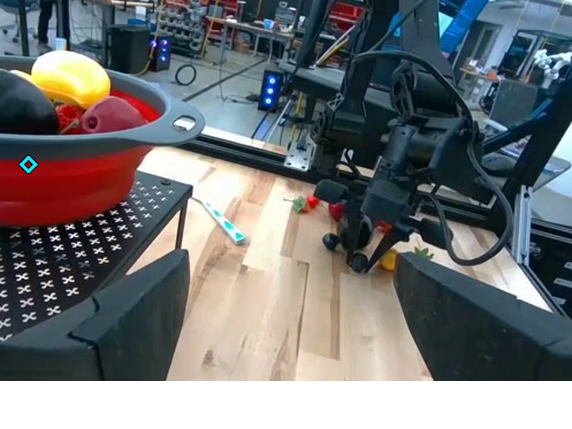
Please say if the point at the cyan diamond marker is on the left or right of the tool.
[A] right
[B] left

B

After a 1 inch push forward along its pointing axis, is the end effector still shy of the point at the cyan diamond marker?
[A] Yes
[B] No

A

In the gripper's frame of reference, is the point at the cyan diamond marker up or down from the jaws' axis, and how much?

0.3 inches up

